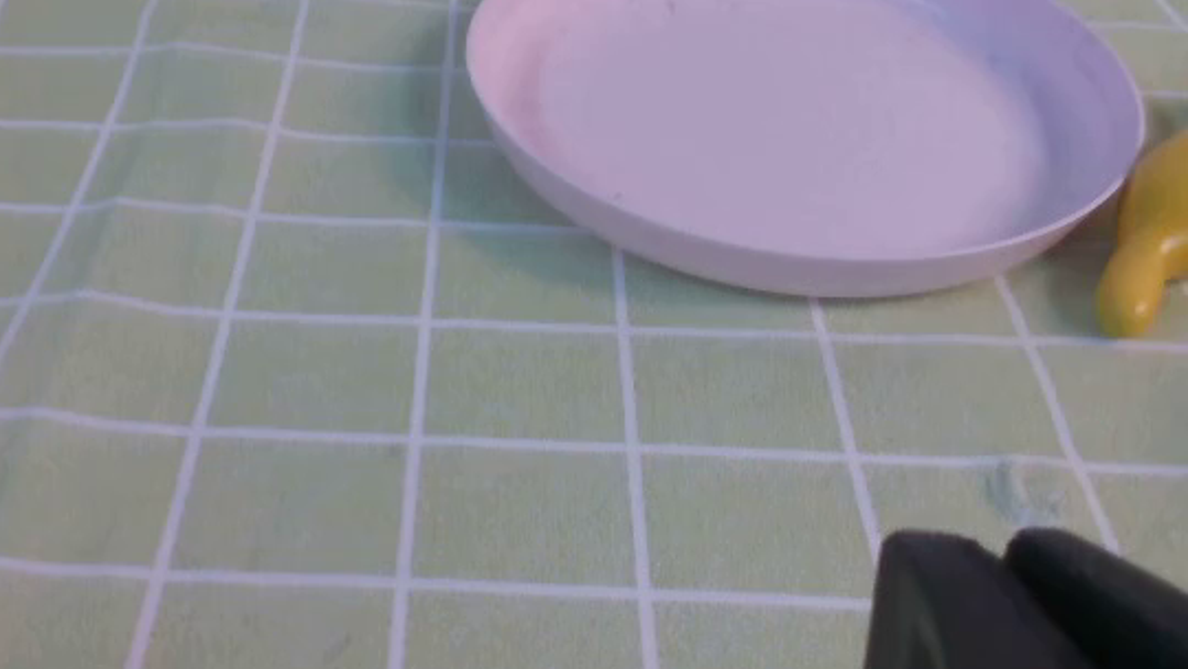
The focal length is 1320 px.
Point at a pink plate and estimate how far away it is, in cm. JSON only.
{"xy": [804, 102], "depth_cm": 39.7}
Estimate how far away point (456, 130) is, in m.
0.387
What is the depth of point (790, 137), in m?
0.383
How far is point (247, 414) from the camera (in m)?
0.298
